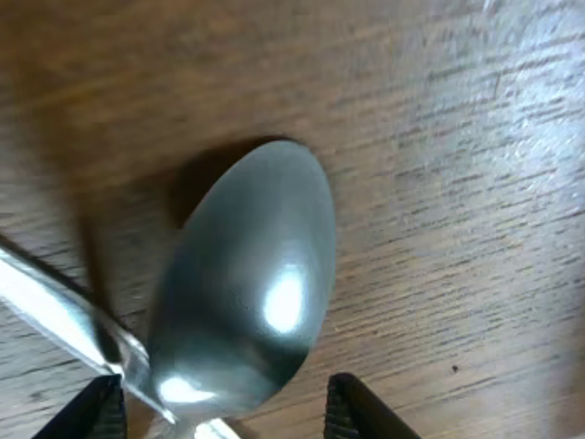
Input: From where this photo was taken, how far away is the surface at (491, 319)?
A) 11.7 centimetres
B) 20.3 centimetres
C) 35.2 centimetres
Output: A)
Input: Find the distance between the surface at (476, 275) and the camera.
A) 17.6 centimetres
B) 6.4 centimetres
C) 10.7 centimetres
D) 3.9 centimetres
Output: C)
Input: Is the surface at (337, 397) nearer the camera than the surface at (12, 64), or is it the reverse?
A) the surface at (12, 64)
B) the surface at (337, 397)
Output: A)
